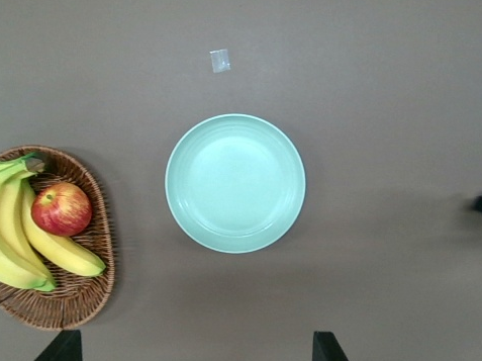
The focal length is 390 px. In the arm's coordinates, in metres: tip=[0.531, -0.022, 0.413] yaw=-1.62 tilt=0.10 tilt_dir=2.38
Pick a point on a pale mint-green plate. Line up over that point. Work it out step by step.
Pale mint-green plate: at (234, 182)
Spot straight below the gripper: (235, 187)
Gap right in the image ≈ 0.001 m
Gap up in the image ≈ 0.008 m
Image right, in the arm's axes = (cos(yaw), sin(yaw)) = (cos(-1.62), sin(-1.62)) = (-0.049, -0.999)
Image up, in the arm's axes = (-sin(yaw), cos(yaw)) = (0.999, -0.049)
Move = gap right × image right + gap up × image up = 0.001 × (-0.049, -0.999) + 0.008 × (0.999, -0.049) = (0.008, -0.001) m
New position = tip + move = (0.531, -0.022) + (0.008, -0.001) = (0.539, -0.023) m
Distance to move = √(0.008² + (-0.001)²) = 0.008 m
Lined up already (within 0.02 m)? 0.008 < 0.02, so yes
